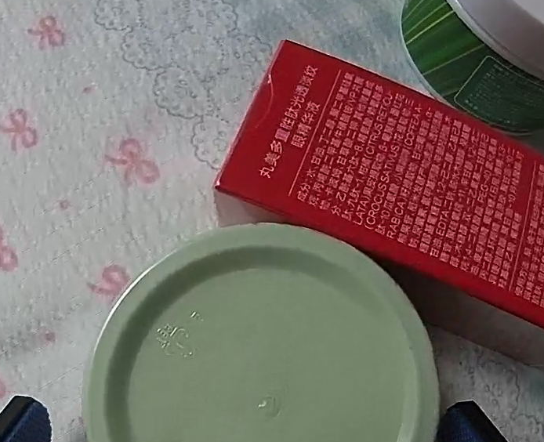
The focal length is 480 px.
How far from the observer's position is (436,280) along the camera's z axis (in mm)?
94

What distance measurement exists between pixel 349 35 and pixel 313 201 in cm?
8.2

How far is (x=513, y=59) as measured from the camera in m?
0.112

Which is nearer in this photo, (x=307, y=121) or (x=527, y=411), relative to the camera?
(x=307, y=121)

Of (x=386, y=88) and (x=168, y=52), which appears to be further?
(x=168, y=52)

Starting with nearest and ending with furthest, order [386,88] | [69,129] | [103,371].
1. [103,371]
2. [386,88]
3. [69,129]

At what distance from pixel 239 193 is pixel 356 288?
29 millimetres

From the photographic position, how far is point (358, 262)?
0.299 feet

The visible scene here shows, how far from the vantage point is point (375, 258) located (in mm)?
95

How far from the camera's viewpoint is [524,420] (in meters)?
0.122

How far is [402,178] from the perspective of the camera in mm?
97

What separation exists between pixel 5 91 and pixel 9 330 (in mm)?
77

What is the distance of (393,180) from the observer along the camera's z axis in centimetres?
9.7

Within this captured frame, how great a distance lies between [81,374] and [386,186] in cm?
9.0

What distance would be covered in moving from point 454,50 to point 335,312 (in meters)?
0.088

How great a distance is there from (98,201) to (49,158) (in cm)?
2.2

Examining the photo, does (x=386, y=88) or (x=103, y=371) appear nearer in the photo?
(x=103, y=371)

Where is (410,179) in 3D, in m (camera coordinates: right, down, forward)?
(0.029, -0.009, 0.097)

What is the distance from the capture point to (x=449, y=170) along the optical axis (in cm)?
9.9

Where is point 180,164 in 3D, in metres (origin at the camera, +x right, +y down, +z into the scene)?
(-0.025, -0.016, 0.134)

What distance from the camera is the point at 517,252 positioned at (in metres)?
0.095

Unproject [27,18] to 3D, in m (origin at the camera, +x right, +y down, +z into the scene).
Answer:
(-0.084, -0.074, 0.144)

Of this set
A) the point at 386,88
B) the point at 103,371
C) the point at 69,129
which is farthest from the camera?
the point at 69,129
